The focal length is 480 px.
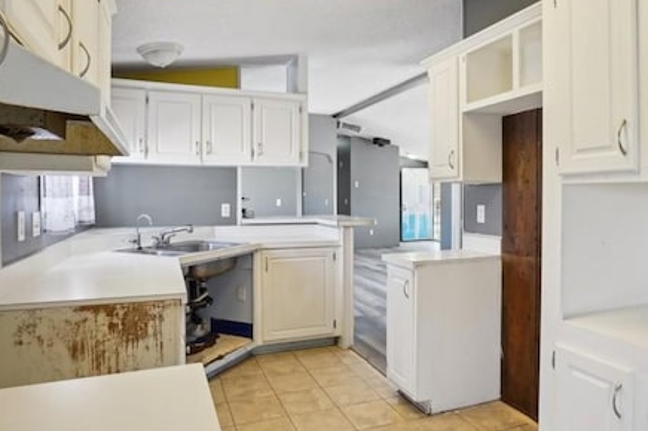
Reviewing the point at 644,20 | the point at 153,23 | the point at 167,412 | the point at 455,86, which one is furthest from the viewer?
the point at 153,23

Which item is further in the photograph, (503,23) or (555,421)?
(503,23)

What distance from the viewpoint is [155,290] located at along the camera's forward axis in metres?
2.03

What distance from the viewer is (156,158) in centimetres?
392

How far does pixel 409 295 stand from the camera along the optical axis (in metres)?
2.79

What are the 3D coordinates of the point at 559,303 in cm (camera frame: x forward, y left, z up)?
(174, -87, -32)

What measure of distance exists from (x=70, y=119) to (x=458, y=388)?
97.2 inches

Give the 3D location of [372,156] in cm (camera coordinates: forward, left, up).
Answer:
(1023, -106, 128)

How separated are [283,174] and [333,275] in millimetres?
2433

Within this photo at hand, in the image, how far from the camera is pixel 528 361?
2.71 meters

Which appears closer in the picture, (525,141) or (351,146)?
(525,141)

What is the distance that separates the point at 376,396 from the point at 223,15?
107 inches

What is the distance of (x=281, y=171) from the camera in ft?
19.7

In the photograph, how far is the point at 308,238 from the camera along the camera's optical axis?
401 cm

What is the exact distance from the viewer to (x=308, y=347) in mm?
4013

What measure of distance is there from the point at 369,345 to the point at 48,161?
2903 millimetres

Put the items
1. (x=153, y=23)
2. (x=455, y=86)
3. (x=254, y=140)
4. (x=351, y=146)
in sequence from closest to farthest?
(x=455, y=86) < (x=153, y=23) < (x=254, y=140) < (x=351, y=146)

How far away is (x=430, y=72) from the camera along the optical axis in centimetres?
296

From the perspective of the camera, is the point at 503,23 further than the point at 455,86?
No

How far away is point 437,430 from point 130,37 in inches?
135

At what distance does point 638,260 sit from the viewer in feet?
6.05

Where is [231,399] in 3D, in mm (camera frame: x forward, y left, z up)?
(3119, 573, -1140)

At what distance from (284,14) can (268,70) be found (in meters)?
1.67
